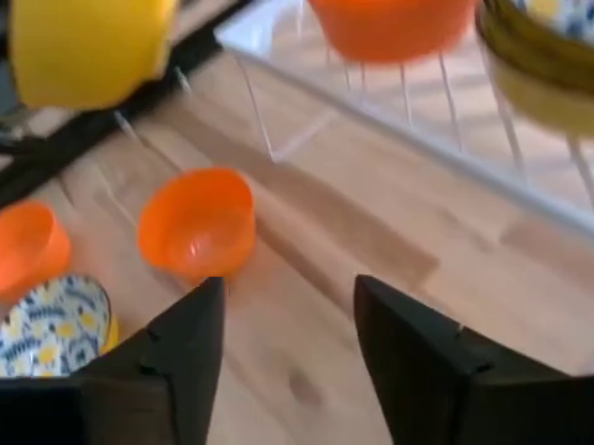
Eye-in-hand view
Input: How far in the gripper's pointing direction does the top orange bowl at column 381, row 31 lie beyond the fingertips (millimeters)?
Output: 163 mm
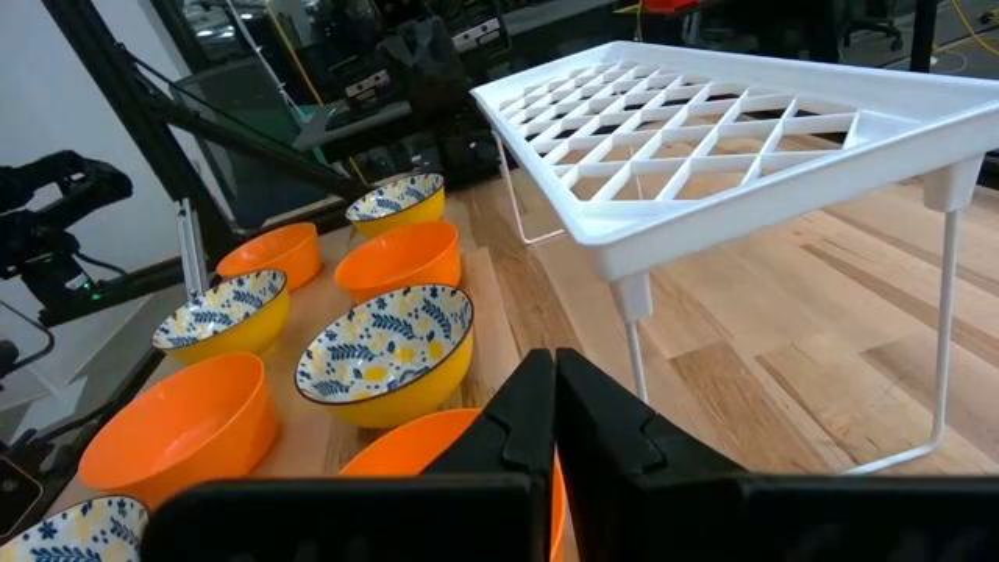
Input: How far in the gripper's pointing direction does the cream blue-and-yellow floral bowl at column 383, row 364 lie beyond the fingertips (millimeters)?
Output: 240 mm
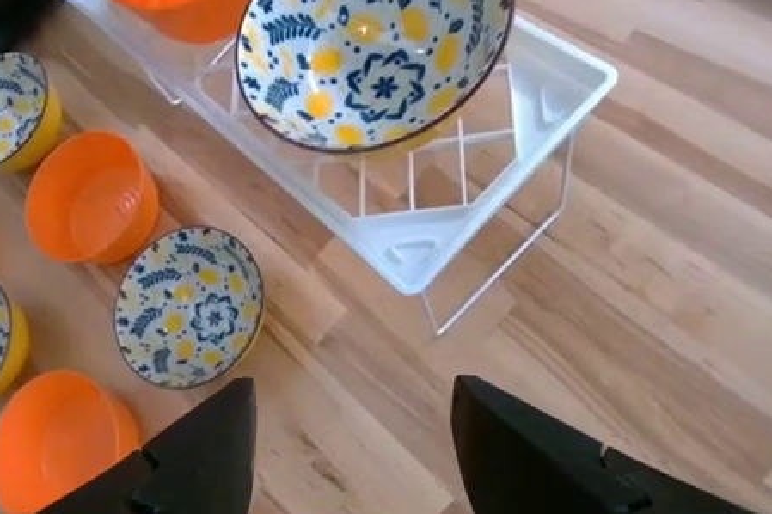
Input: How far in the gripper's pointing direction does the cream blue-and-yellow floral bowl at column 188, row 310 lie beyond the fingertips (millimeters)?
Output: 320 mm
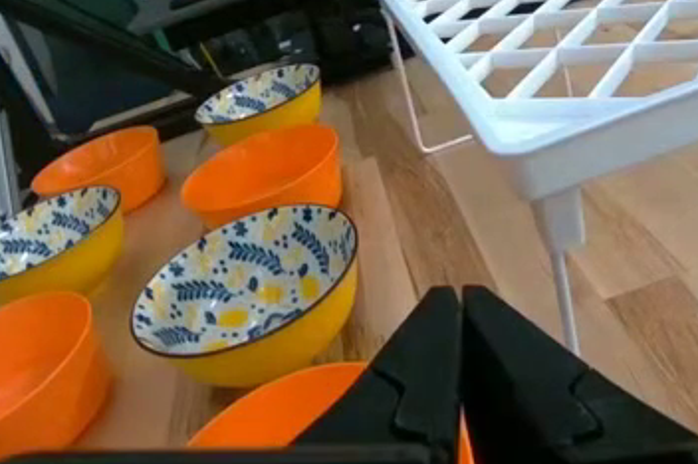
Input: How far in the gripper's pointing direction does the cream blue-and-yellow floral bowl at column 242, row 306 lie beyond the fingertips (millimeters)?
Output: 240 mm
